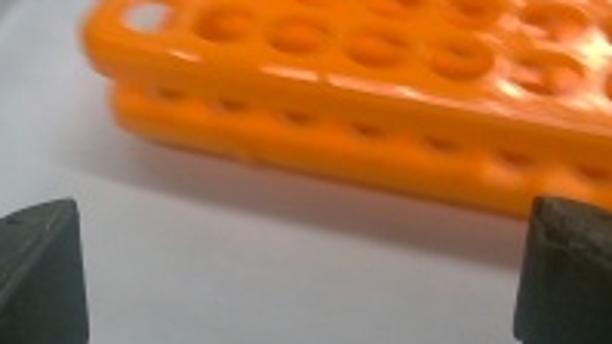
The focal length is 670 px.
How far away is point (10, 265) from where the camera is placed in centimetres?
7.8

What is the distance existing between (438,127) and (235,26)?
0.215ft

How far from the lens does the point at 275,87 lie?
0.614ft

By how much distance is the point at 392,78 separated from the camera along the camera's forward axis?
18.2 cm

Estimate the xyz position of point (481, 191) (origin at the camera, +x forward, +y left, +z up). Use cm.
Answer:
(19.6, -5.0, -0.6)

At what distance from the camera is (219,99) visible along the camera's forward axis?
197mm

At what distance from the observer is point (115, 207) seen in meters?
0.215

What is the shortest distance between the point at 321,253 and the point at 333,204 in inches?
0.77

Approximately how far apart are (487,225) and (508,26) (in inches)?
2.31

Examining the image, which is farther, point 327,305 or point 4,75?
point 4,75

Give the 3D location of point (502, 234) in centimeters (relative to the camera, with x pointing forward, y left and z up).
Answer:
(20.8, -6.0, -2.0)

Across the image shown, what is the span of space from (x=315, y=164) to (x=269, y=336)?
0.178 feet

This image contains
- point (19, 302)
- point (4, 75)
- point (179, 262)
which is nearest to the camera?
point (19, 302)

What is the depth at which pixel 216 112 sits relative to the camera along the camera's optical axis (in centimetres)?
20.2

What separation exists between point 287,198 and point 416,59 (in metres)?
0.061

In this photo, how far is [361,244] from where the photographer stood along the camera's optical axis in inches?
8.09

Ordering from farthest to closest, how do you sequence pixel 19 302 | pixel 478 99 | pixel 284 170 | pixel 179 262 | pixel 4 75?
pixel 4 75 → pixel 284 170 → pixel 179 262 → pixel 478 99 → pixel 19 302

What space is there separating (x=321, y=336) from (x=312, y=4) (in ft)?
0.318

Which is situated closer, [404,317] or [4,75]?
[404,317]

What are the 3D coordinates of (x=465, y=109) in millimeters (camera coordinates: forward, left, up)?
(177, -40, 16)

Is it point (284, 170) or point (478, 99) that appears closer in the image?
point (478, 99)

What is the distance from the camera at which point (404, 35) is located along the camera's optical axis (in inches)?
7.58

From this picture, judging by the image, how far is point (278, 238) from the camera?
0.207m
